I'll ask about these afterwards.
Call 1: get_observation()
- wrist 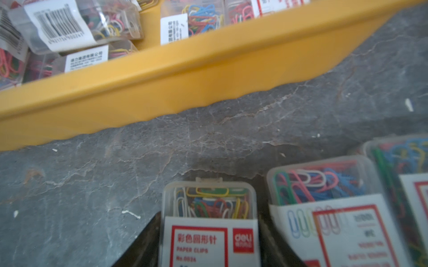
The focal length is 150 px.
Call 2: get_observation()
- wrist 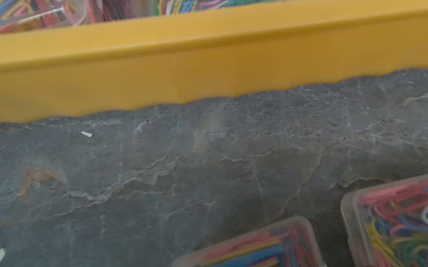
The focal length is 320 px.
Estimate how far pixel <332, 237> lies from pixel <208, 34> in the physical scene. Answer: 93 mm
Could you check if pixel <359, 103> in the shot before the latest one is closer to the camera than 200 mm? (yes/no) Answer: Yes
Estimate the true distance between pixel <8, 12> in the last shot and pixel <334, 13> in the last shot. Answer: 113 mm
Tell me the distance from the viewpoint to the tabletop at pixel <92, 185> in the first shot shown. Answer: 119 mm
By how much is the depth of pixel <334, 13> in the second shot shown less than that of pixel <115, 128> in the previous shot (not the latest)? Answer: 52 mm
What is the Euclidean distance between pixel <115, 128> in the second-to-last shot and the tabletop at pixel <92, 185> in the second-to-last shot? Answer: 45 mm
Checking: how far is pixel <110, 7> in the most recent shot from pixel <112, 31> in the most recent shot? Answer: 75 mm
